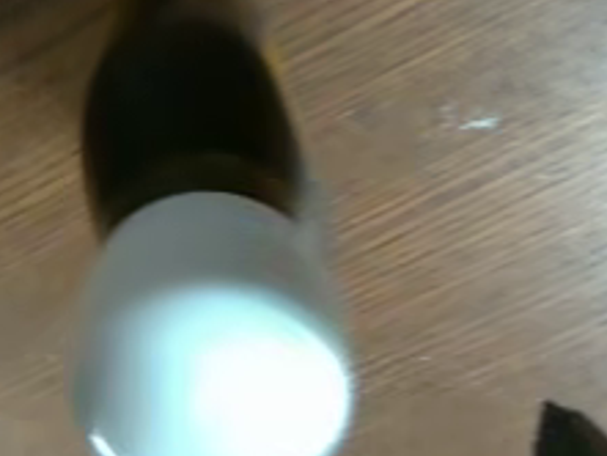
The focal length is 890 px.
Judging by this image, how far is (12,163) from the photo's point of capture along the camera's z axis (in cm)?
19.6

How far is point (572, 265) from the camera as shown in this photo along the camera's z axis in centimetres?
22.2

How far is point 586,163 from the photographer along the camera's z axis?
21.0cm

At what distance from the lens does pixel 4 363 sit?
220mm

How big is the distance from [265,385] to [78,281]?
0.426 feet

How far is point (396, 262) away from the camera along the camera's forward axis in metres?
0.217

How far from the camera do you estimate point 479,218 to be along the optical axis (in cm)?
21.4

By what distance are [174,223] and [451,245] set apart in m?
0.129

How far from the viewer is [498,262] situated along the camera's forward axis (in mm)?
220

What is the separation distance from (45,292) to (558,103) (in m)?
0.127

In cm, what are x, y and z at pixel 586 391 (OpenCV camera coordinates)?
(7.2, 4.1, 24.0)

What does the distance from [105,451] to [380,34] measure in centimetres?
12.2

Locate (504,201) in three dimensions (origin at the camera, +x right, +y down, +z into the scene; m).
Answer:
(0.046, -0.007, 0.213)

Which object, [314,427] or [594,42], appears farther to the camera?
[594,42]

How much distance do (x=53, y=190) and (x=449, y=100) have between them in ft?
0.300

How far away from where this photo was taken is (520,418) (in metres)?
0.242

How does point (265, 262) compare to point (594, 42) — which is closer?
point (265, 262)

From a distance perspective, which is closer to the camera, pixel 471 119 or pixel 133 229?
pixel 133 229

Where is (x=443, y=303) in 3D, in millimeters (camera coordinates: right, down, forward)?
(34, 18, 224)

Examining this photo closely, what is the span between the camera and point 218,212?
3.87 inches

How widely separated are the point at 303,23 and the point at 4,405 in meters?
0.122
